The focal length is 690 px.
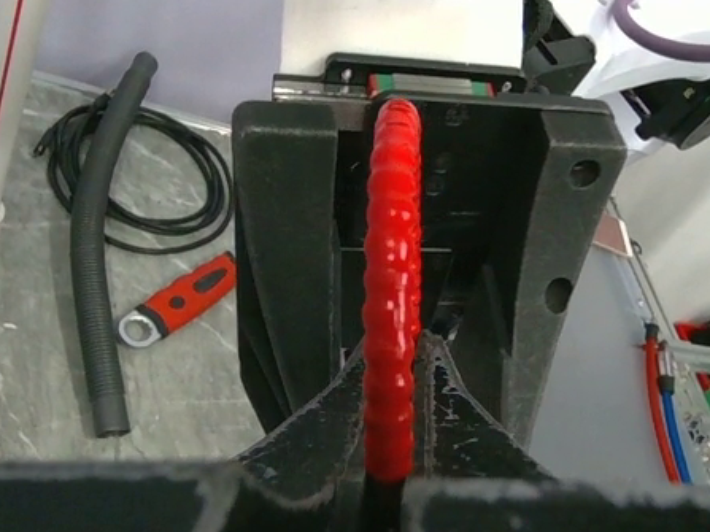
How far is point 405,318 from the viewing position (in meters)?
0.088

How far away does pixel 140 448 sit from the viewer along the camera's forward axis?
1.732 ft

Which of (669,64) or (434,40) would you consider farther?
(669,64)

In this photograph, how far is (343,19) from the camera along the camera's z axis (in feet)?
0.507

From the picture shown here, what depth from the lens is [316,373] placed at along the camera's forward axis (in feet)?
0.545

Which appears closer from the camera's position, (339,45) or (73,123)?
(339,45)

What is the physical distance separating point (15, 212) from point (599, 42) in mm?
481

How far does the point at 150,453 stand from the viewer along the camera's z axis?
0.529 m

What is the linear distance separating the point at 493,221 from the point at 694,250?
1.824 meters

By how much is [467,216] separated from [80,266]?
17.73 inches

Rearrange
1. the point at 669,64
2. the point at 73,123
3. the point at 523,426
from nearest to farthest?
the point at 523,426 < the point at 669,64 < the point at 73,123

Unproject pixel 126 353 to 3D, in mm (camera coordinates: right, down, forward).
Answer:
(-177, 69, 566)

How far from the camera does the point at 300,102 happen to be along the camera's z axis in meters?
0.150

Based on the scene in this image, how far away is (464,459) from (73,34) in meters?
0.729

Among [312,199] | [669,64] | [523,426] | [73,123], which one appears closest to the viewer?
[312,199]

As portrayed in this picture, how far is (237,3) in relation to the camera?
0.697 meters

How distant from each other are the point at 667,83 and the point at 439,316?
34.5 cm

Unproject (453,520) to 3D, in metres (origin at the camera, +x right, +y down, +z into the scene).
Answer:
(0.005, 0.012, 0.032)

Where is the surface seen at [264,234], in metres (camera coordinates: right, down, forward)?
(-0.019, -0.007, 0.154)

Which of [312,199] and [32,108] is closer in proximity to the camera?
[312,199]

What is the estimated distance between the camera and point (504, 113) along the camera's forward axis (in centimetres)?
15.7

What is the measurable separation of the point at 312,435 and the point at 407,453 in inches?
0.52

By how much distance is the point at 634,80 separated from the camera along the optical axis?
1.180 feet
